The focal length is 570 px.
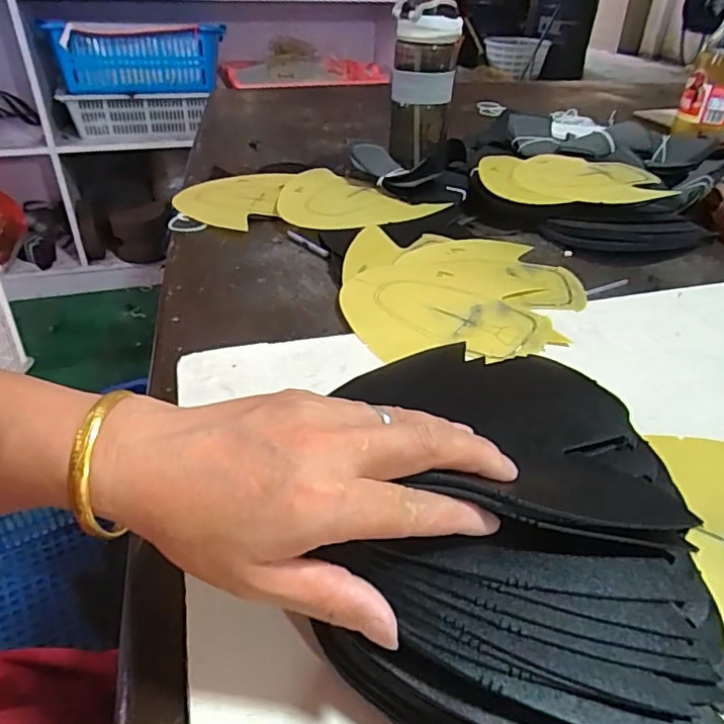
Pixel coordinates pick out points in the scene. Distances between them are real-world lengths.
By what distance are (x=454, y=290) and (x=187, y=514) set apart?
38.3 centimetres

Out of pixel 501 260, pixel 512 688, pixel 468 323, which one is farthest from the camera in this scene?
pixel 501 260

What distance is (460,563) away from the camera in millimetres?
241

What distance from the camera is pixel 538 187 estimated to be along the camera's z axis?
2.203 feet

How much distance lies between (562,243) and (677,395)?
27.9 centimetres

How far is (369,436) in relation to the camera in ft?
0.76

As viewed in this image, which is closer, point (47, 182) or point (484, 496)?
point (484, 496)

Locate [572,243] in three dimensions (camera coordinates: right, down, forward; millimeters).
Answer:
(240, -136, 655)

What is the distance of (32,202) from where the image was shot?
6.175 feet

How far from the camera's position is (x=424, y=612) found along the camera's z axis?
0.758 feet

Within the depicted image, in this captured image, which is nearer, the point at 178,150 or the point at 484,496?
the point at 484,496

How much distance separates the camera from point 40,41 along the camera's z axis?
1.55 metres

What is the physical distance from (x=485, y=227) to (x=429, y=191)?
83 mm

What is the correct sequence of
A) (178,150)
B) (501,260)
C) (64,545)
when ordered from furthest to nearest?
(178,150) → (64,545) → (501,260)

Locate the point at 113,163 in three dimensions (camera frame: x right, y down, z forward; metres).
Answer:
(-0.753, -0.603, 1.741)

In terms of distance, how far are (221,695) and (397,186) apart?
57.5cm

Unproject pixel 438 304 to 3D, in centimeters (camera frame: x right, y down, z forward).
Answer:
(7.0, -5.3, 52.8)

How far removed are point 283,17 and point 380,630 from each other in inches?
77.18

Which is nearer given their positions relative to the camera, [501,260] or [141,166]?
[501,260]

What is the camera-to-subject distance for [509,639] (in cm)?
22.5

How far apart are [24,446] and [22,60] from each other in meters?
1.73

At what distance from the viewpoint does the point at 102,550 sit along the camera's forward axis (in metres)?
1.15

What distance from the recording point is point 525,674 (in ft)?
0.72
